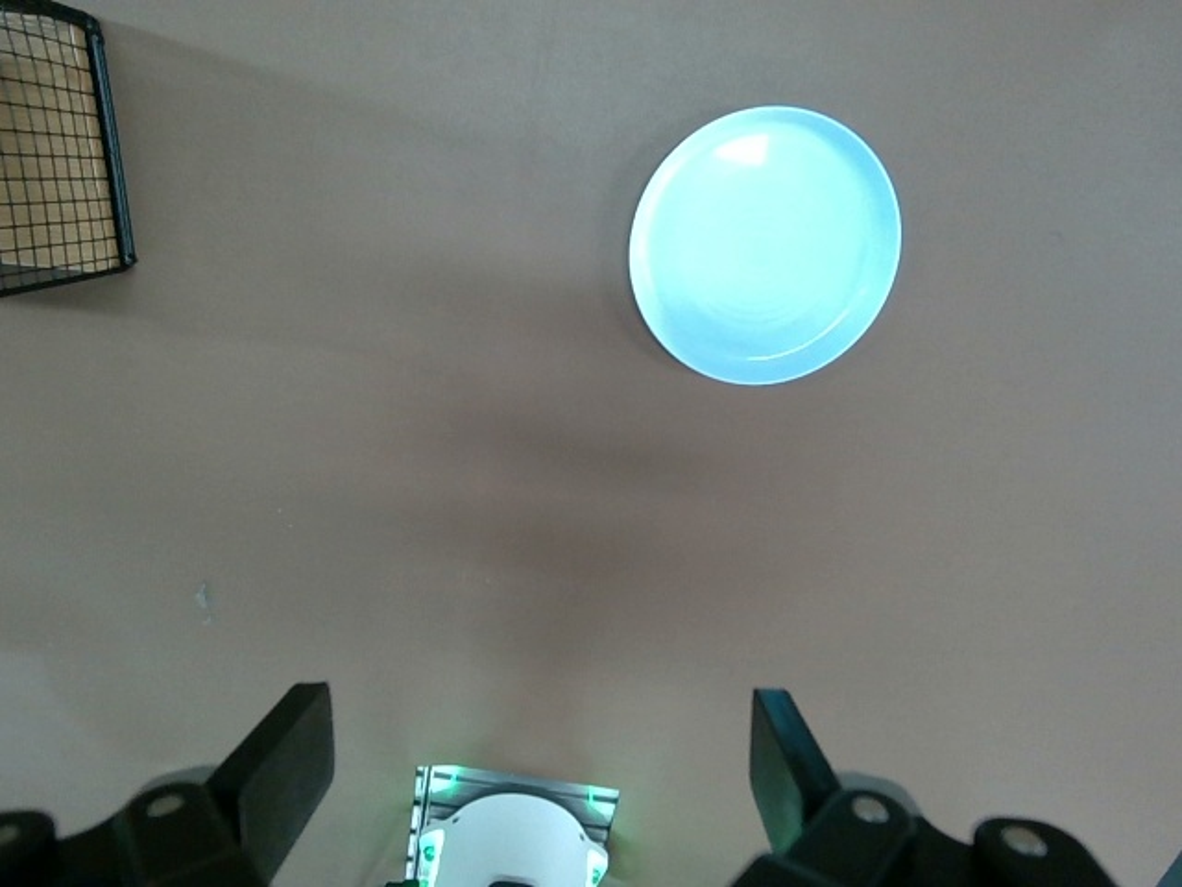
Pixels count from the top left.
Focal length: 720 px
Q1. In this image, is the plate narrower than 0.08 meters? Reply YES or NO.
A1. NO

